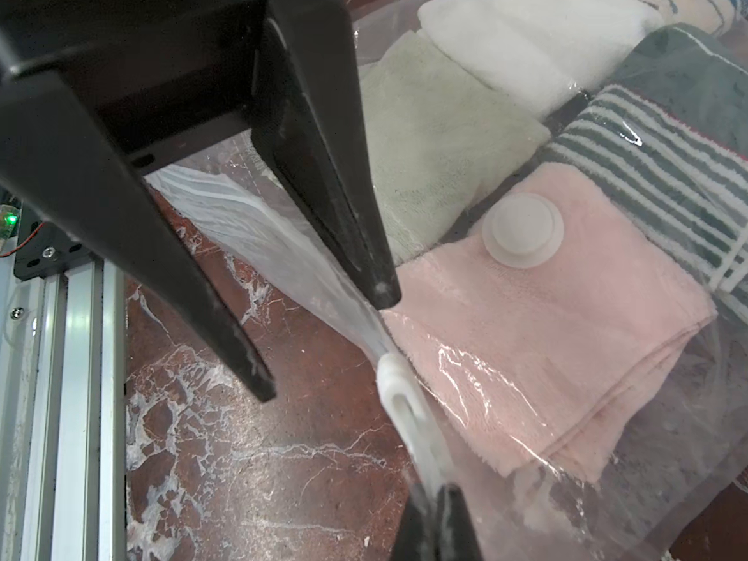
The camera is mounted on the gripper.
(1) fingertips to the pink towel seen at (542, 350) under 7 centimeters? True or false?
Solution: false
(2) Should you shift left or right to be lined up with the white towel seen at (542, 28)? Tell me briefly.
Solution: Right for the white towel seen at (542, 28).
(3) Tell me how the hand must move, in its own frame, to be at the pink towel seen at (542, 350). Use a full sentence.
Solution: It's 6.4 centimeters to the right, 7.6 centimeters down and 14.7 centimeters forward in the gripper's frame.
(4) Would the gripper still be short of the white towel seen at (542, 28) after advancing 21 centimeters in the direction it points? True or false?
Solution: true
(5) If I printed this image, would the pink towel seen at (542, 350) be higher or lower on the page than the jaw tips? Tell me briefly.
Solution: The pink towel seen at (542, 350) is higher in the image.
